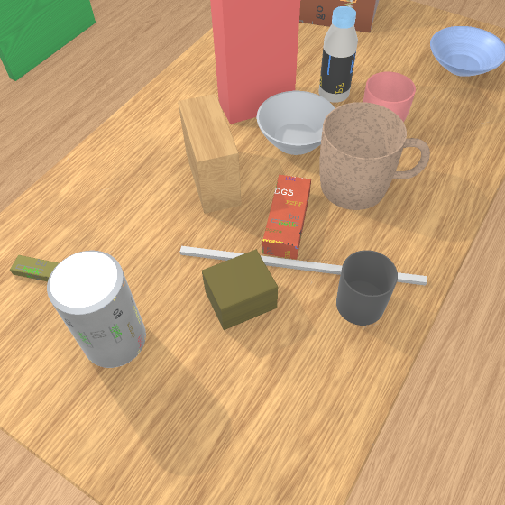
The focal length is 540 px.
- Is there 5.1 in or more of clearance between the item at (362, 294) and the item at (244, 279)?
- No.
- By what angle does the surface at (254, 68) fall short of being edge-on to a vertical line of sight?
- Approx. 0 deg.
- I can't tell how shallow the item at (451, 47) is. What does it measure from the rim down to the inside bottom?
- Approx. 1.1 in.
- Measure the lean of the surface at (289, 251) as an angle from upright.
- Approx. 0 deg.
